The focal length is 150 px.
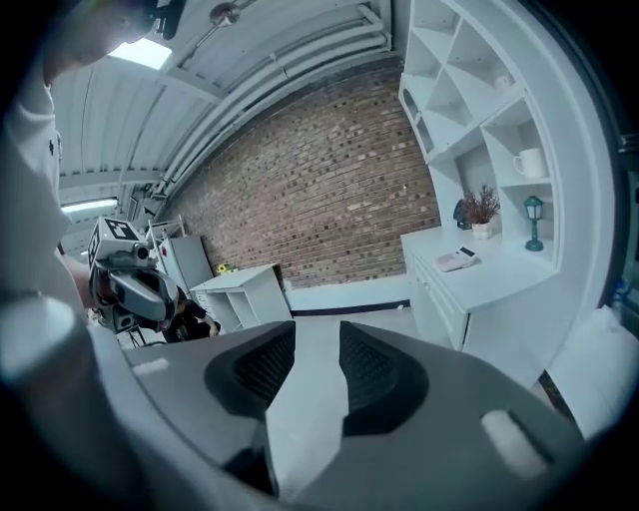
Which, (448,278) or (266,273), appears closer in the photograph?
(448,278)

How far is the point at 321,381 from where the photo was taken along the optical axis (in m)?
0.894

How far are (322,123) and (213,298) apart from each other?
7.731 feet

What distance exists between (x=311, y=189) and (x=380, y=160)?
0.706m

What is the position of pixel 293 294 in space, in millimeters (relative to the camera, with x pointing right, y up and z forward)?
(-327, -547, 1830)

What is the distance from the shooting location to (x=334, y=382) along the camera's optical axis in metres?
0.863

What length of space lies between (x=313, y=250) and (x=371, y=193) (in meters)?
0.810

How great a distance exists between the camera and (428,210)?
1.141 m

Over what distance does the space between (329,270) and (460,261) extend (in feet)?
4.117

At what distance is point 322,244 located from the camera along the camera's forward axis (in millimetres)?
1548

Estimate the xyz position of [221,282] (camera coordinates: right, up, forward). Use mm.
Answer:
(-1143, -373, 1569)

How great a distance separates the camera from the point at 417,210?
117.4cm

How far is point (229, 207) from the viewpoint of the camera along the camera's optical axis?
6.064ft

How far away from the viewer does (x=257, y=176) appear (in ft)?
5.225

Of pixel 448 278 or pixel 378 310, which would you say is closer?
pixel 448 278

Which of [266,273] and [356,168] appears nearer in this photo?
[356,168]

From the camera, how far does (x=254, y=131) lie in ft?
4.787
